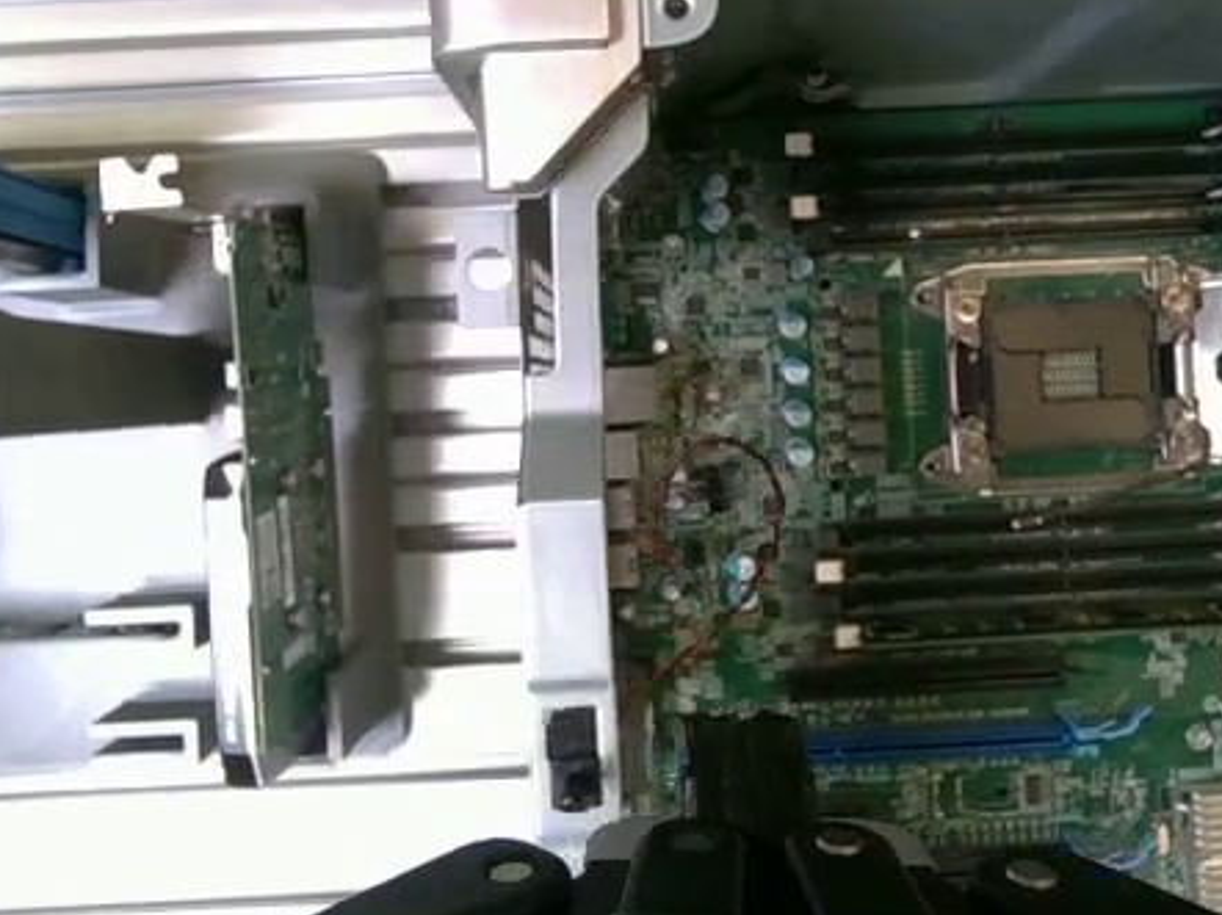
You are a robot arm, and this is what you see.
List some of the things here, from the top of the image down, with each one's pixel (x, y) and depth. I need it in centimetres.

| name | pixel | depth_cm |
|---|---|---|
| green circuit board card | [291, 523] | 32.0 |
| blue plastic part | [1057, 736] | 34.9 |

